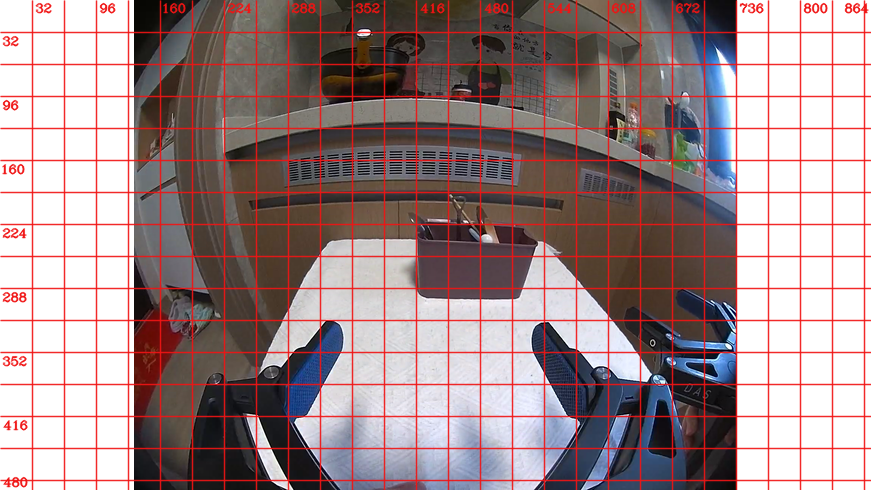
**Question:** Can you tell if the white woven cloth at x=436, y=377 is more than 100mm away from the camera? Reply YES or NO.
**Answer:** YES

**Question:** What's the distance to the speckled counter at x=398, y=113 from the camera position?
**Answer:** 417mm

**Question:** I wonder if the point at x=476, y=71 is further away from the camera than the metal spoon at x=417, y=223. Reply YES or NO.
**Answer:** YES

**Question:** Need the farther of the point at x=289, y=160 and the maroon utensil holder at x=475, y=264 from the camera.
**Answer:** The point at x=289, y=160

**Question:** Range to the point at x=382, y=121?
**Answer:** 423mm

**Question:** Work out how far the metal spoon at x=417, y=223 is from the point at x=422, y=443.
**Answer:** 304mm

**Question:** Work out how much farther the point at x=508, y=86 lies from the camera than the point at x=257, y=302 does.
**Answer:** 256mm

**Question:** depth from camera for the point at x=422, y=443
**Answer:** 171mm

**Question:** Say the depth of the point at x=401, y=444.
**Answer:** 168mm

